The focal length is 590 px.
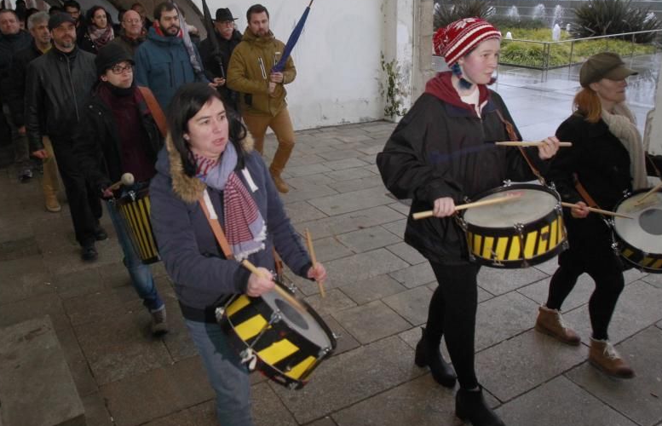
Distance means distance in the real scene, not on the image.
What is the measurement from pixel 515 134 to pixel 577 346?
1566mm

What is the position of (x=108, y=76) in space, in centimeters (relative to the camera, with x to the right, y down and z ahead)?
(-138, -85, 362)

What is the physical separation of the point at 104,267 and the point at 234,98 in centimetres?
252

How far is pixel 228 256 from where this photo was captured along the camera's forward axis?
2.25m

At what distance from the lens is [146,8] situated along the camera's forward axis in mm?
10376

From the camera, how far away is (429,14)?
372 inches

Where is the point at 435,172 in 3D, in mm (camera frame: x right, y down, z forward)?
(478, -185, 2665)

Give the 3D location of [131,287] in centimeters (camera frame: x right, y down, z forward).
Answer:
(-156, 58, 461)

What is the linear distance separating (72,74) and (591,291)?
4467mm

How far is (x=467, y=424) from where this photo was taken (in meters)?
3.07

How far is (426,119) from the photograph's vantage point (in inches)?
107

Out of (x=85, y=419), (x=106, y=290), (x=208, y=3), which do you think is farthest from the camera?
(x=208, y=3)

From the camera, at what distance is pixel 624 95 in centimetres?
322

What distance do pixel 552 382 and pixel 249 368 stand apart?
6.66ft

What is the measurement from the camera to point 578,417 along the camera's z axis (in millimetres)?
3077

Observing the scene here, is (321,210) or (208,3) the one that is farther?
(208,3)

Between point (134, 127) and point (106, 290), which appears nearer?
point (134, 127)

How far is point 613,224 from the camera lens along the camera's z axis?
3.13 meters

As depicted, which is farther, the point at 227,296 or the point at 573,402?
the point at 573,402

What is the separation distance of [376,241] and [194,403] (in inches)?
97.8

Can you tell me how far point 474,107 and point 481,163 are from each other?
0.86ft

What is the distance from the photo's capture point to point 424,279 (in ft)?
15.1

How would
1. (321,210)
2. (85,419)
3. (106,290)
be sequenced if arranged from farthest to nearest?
(321,210)
(106,290)
(85,419)
